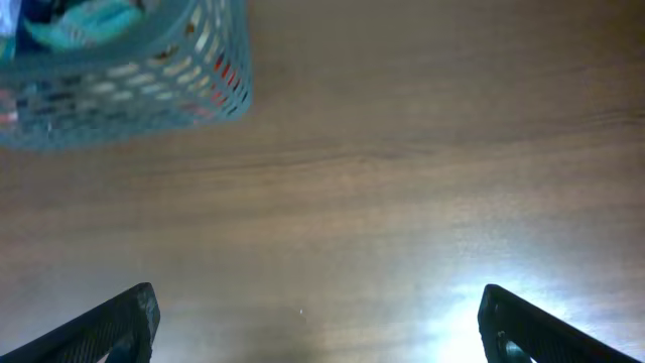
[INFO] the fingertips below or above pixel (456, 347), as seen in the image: above
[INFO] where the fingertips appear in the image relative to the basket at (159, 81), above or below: below
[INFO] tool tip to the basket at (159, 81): 26.1 cm
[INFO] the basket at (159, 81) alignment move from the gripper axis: left by 13.9 cm, up by 3.3 cm
